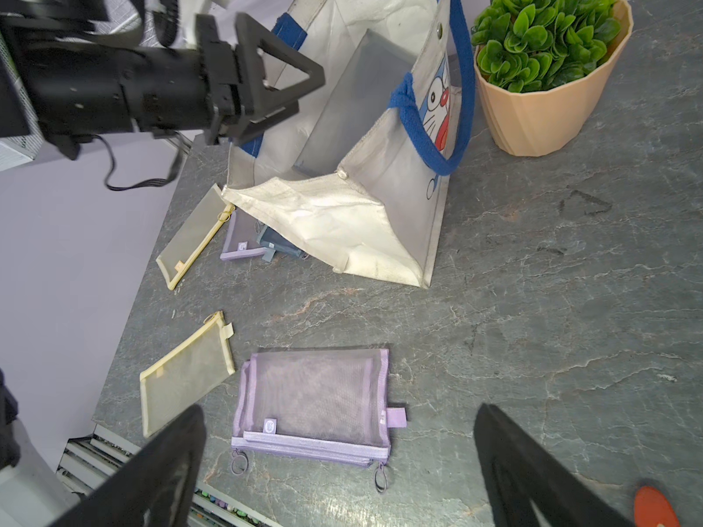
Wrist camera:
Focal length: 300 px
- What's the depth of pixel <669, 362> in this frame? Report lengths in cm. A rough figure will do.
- about 29cm
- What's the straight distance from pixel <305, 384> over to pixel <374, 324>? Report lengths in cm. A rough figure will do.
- about 12cm
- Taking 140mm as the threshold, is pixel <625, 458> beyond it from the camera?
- yes
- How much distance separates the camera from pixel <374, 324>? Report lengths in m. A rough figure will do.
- about 0.42m
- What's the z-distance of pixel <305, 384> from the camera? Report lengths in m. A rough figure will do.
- about 0.42m
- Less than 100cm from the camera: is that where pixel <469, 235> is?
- yes
